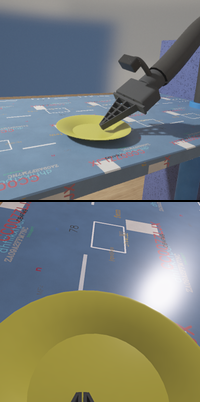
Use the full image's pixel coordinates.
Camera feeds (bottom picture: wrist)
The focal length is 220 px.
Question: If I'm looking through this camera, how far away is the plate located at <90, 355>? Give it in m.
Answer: Approx. 0.165 metres.

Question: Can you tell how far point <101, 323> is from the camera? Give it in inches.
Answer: Approx. 7.2 inches.

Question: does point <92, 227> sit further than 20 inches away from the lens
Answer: No.

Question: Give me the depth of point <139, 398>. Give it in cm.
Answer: Approx. 15.1 centimetres.

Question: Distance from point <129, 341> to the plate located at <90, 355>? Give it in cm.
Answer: Approx. 3.6 centimetres.

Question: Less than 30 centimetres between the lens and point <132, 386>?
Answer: Yes.

